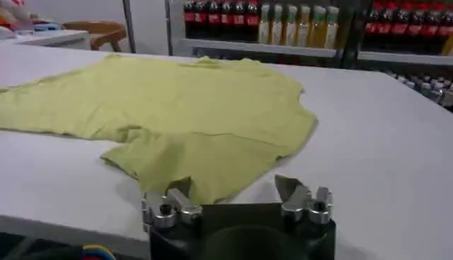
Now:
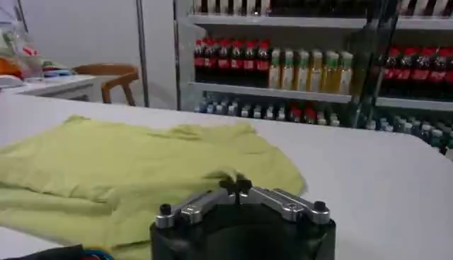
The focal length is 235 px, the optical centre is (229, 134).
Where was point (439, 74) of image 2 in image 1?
[416, 28]
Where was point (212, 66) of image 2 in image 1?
[203, 21]
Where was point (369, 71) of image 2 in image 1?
[353, 26]
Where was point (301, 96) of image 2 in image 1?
[289, 51]
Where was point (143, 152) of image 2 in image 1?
[158, 84]
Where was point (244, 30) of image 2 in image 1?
out of view
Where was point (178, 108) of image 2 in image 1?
hidden
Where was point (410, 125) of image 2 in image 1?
hidden
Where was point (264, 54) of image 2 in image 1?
[254, 9]
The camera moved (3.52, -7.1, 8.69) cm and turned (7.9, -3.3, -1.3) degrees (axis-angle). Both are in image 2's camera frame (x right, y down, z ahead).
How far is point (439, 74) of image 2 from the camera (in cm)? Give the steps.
Match in image 1: (416, 28)
Lens distortion: small
With the camera's turn undone = (416, 28) rotated by (-7.9, 3.3, 1.3) degrees = (431, 65)
Disparity in y = 65 - 74 = -9 px, too small to triangulate
Estimated depth ~ 108.3 cm
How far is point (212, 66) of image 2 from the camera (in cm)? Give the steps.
Match in image 1: (203, 21)
Lens distortion: small
With the camera's turn undone = (203, 21) rotated by (-7.9, 3.3, 1.3) degrees = (220, 59)
Disparity in x = 220 - 212 = 8 px, too small to triangulate
Estimated depth ~ 131.0 cm
